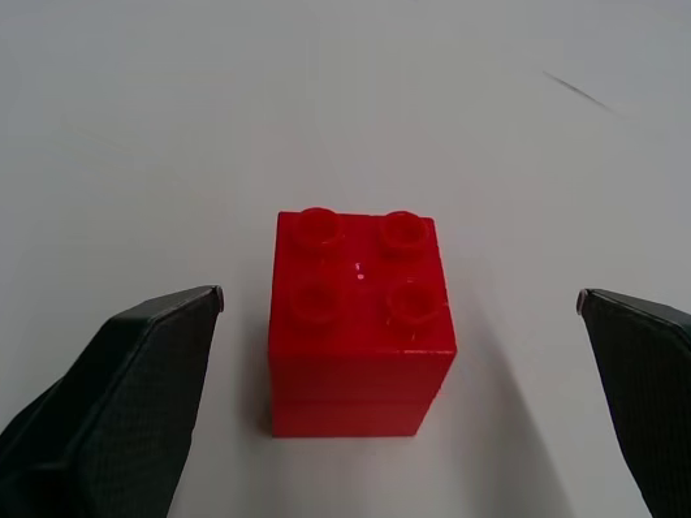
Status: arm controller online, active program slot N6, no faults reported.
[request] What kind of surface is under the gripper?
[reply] A plain, pale, smooth surface
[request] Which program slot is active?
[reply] N6
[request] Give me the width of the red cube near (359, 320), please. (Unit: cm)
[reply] Around 3 cm across.
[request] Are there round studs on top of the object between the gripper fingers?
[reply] Yes, there are.
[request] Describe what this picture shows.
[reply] A red toy building block with four studs sits on a pale surface between two black gripper fingers.
